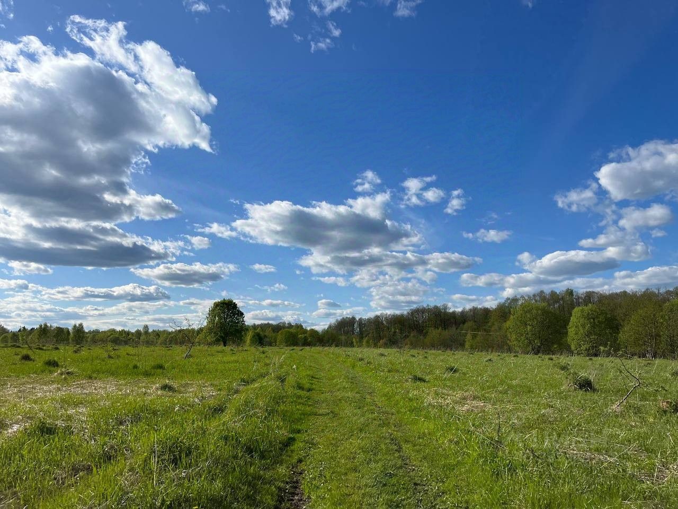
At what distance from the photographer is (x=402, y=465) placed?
821 centimetres

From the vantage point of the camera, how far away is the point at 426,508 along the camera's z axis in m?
6.36

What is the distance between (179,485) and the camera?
6219 millimetres

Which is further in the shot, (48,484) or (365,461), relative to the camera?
(365,461)

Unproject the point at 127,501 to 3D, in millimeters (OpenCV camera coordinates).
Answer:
(-3244, 3797, 5551)

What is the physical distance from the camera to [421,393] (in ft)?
52.0

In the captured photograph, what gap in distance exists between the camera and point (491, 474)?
729cm

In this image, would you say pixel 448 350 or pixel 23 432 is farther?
pixel 448 350

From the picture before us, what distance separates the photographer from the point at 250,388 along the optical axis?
1647 centimetres

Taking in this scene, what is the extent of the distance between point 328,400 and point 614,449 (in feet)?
35.4

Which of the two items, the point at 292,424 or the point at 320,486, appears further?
the point at 292,424

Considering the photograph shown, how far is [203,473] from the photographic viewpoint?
6.77 metres

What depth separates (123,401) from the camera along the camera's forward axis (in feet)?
40.0

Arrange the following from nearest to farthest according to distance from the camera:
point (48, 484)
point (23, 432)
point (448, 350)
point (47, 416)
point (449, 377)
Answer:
1. point (48, 484)
2. point (23, 432)
3. point (47, 416)
4. point (449, 377)
5. point (448, 350)

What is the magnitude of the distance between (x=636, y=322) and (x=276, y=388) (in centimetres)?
7527

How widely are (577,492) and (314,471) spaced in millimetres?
5093

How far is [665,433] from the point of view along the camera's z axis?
30.1ft

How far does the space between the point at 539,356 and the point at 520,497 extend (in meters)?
47.5

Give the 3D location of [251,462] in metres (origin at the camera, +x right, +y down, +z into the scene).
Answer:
(-1.98, 4.69, 8.16)

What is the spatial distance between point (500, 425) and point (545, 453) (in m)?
2.53

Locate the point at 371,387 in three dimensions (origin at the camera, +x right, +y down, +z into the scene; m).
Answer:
(1.76, 7.19, 19.56)

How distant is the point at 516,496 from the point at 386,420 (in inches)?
250

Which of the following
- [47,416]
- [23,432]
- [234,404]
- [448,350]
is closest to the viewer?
[23,432]
